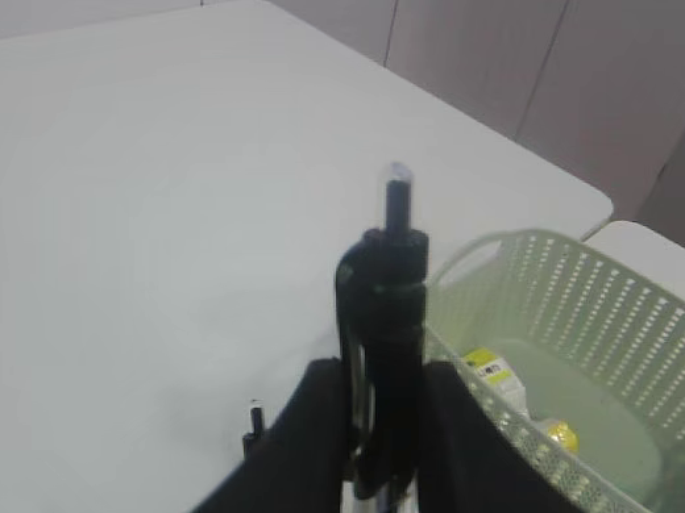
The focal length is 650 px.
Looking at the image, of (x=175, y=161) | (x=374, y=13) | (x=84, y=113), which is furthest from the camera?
(x=374, y=13)

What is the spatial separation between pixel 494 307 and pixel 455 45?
1059 millimetres

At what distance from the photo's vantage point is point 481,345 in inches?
18.56

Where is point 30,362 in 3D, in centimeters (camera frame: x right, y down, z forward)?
(-19.5, 6.6, 42.1)

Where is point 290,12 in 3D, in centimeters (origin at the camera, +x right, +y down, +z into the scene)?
(-8.2, -38.7, 102.5)

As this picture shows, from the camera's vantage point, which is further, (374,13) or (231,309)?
(374,13)

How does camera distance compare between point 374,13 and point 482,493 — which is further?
point 374,13

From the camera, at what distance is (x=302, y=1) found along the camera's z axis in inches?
40.39

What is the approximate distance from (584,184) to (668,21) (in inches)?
38.70

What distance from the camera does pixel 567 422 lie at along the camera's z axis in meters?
0.433

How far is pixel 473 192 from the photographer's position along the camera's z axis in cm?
63.7

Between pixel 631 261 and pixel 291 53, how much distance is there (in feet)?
1.602

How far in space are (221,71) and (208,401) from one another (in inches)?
18.52

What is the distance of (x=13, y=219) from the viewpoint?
0.521 metres

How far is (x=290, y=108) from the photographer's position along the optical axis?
2.362ft

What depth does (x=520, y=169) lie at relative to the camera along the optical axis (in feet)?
2.242

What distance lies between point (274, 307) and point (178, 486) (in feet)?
0.494

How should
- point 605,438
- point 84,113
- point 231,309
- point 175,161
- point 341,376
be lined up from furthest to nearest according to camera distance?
1. point 84,113
2. point 175,161
3. point 231,309
4. point 605,438
5. point 341,376

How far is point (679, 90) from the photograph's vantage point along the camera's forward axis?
1.453 meters

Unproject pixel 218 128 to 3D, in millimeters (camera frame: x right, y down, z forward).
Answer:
(-127, -131, 666)

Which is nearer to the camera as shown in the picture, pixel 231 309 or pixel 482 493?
pixel 482 493

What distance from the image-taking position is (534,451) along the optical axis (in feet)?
1.049

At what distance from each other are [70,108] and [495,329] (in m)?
0.469
